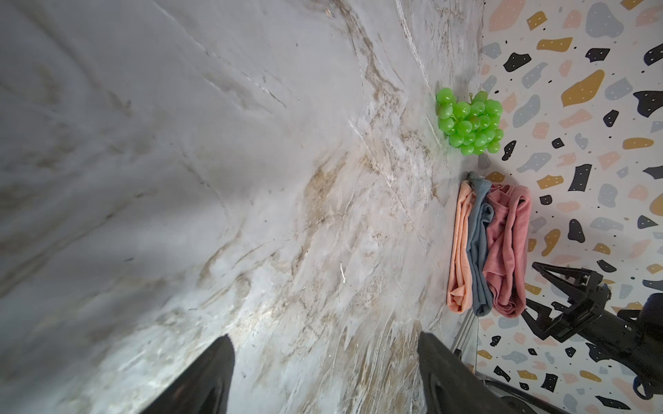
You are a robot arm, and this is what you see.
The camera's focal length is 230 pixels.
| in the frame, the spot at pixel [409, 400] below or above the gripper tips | below |
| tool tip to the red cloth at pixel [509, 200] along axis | 30 centimetres |
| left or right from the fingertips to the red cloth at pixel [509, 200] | right |
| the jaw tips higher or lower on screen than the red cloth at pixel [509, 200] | lower |
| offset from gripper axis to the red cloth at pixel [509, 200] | 31 centimetres to the right / 7 centimetres down |
